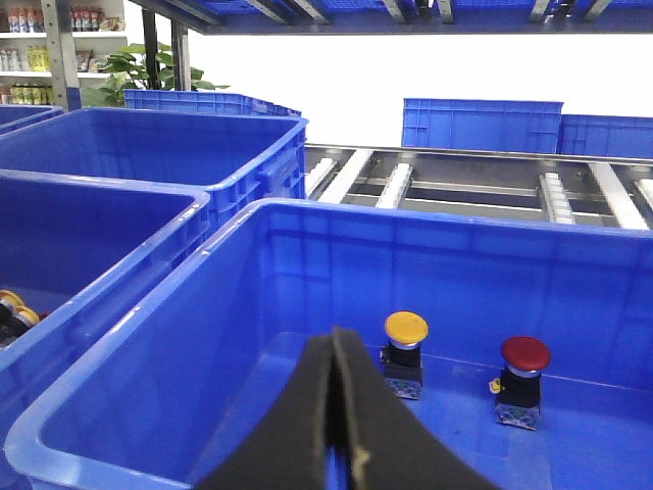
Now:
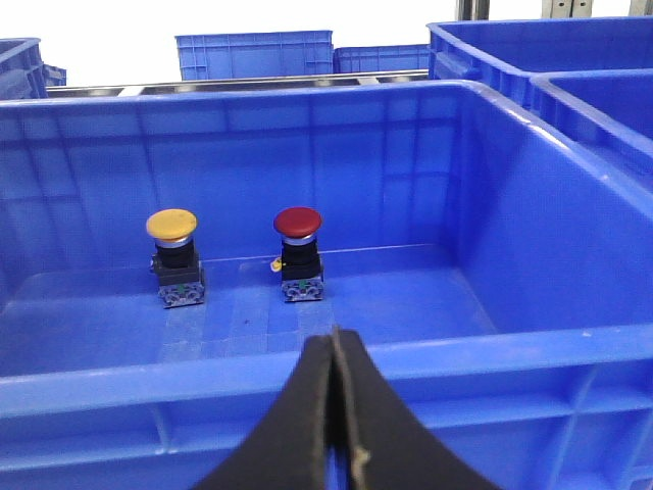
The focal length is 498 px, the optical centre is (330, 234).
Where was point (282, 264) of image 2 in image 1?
[501, 388]
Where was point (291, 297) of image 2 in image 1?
[503, 419]
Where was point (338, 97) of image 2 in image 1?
[589, 237]
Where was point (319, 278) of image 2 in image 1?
[537, 410]
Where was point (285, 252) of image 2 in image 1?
[505, 376]
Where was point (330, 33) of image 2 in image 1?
[560, 104]
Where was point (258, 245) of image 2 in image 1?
[474, 352]
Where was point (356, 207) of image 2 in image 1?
[584, 340]
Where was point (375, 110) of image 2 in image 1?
[627, 256]
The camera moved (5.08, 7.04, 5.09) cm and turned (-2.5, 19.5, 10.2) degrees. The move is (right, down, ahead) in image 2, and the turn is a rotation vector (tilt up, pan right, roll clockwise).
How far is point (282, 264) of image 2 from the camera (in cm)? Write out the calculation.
Match in image 1: (501, 388)
Lens distortion: small
Without the rotation = (501, 388) rotated by (2.5, -19.5, -10.2) degrees = (346, 340)
Shift in y = 340 - 264 = 76 px
Pixels from centre = 340 - 234 = 106 px
Depth = (focal length * move down - pixels from centre * move ahead) / shift = (498 * 7.04 - 106 * 5.09) / 76 = (3505.92 - 539.54) / 76 = 2966.38 / 76 = 39.0 cm
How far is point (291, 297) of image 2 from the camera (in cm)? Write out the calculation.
Match in image 1: (503, 419)
Lens distortion: small
Without the rotation = (503, 419) rotated by (2.5, -19.5, -10.2) degrees = (352, 367)
Shift in y = 367 - 297 = 70 px
Pixels from centre = 367 - 234 = 133 px
Depth = (focal length * move down - pixels from centre * move ahead) / shift = (498 * 7.04 - 133 * 5.09) / 70 = (3505.92 - 676.97) / 70 = 2828.95 / 70 = 40.4 cm
